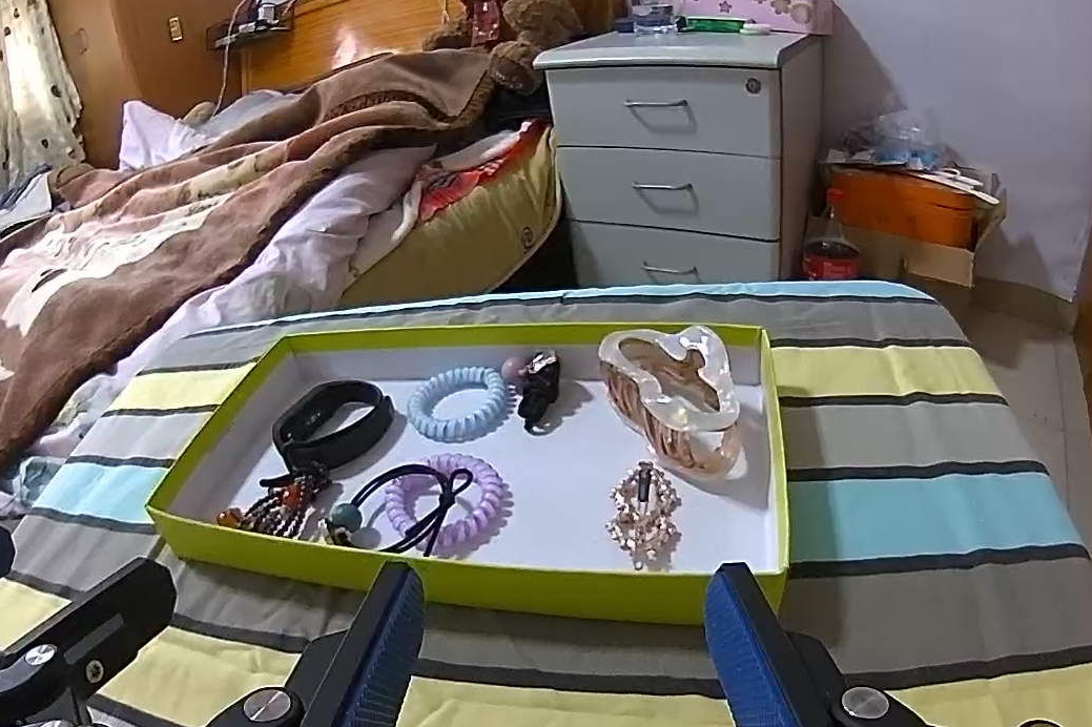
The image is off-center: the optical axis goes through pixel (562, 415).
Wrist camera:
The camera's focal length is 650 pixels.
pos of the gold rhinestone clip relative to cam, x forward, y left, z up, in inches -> [10.2, -1.4, -1.6]
